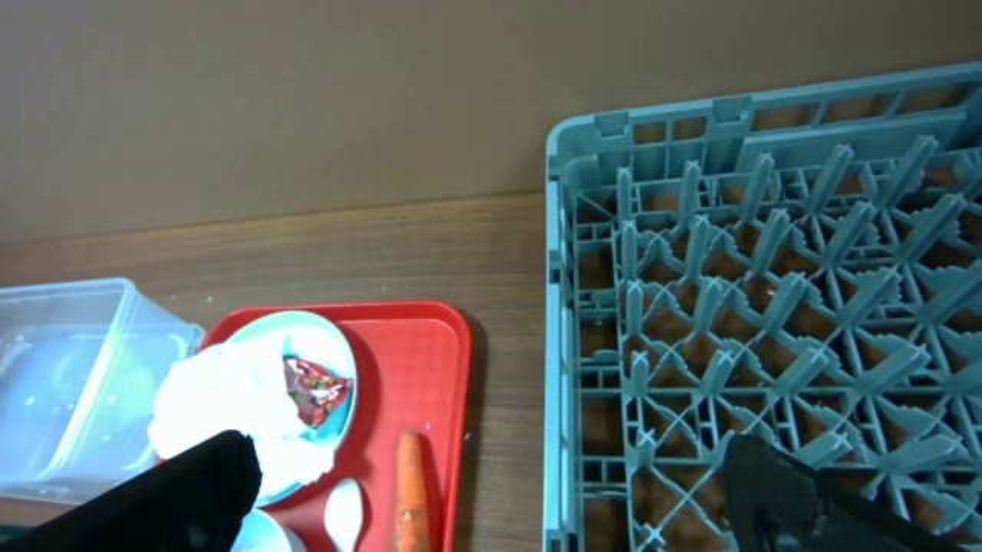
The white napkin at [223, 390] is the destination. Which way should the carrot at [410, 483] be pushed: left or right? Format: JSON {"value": "left"}
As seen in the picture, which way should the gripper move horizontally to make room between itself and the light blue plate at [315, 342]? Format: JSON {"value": "right"}
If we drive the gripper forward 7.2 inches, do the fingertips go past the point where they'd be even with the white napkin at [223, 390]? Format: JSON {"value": false}
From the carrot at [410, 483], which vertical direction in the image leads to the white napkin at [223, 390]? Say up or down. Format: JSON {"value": "up"}
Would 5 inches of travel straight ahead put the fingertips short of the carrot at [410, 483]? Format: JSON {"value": true}
